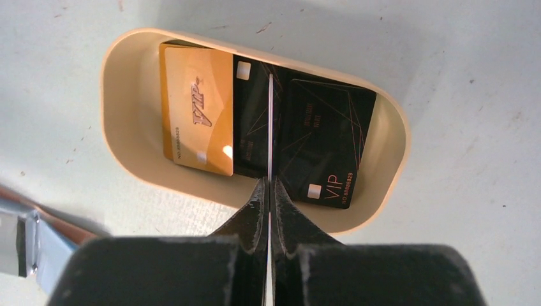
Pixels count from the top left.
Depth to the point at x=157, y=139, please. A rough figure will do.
22 cm
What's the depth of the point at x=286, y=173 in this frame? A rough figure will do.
20 cm
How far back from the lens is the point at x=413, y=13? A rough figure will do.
17 cm
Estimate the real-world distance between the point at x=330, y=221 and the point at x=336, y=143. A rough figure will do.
5 cm
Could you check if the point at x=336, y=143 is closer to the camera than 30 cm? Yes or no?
yes
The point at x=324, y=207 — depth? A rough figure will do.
20 cm
